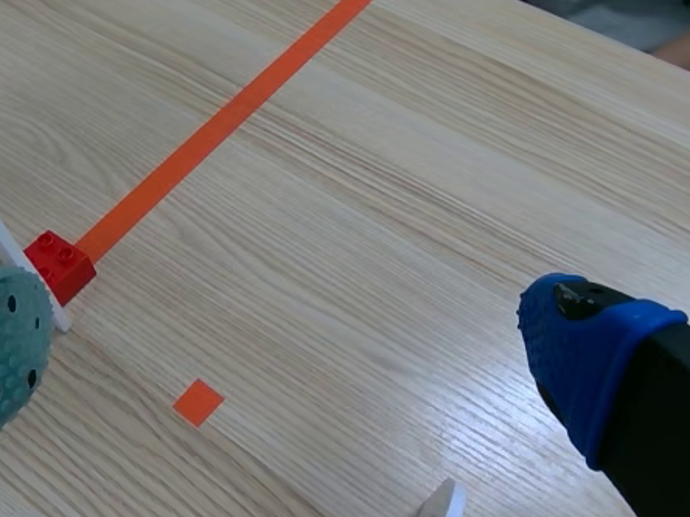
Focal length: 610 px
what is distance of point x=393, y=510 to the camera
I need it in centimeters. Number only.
29.0

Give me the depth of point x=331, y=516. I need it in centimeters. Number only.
28.8

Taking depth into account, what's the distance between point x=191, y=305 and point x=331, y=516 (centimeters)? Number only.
13.9

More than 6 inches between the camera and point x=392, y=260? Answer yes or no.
Yes.

